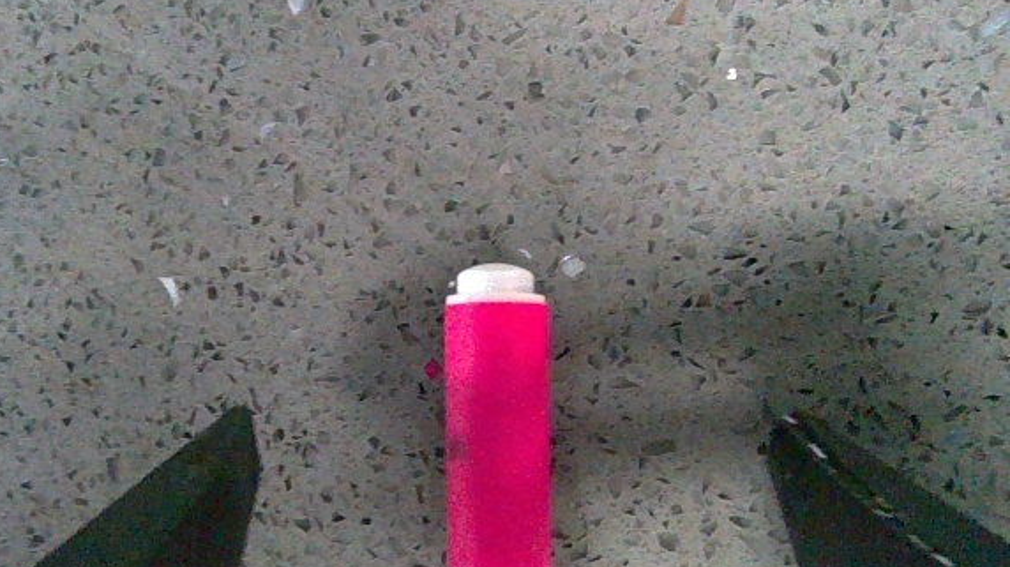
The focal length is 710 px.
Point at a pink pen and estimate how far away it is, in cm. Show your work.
Pixel: (498, 327)
Edges: (447, 478), (549, 476)
Size in the image = sqrt((549 - 447)**2 + (478 - 476)**2) = 102 px
Physical size ~ 1.5 cm
Distance from the camera = focal length * physical size / size in the image = 710 * 1.5 / 102 = 10.4 cm
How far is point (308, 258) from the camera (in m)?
0.12
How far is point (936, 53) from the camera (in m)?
0.10
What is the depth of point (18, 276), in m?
0.13
